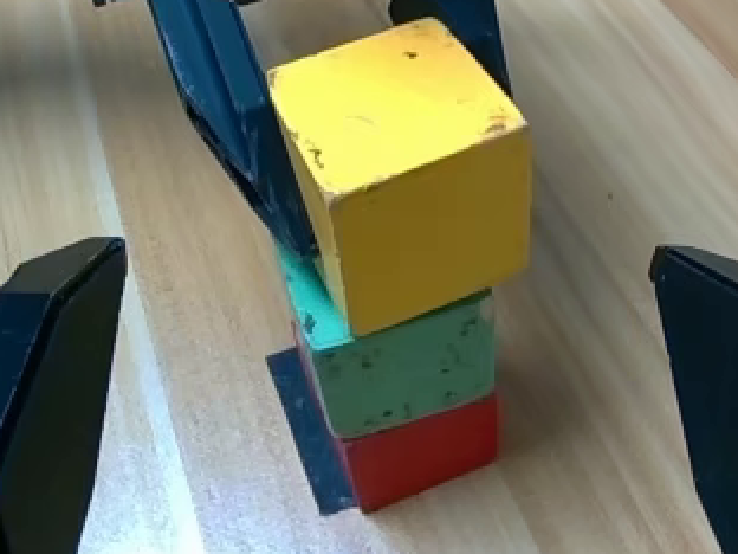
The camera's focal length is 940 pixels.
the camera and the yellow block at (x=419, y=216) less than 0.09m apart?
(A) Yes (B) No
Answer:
B
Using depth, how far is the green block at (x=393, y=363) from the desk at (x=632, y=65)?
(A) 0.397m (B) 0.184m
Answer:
B
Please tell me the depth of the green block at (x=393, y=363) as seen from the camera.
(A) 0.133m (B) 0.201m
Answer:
B
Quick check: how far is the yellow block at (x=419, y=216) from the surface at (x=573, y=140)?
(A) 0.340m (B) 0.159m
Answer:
B
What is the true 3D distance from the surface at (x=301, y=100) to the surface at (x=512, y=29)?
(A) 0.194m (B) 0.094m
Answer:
A
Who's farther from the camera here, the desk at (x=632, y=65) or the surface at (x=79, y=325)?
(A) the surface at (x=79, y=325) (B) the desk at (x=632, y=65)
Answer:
B
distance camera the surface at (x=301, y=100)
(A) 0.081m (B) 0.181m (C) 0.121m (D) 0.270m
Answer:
B
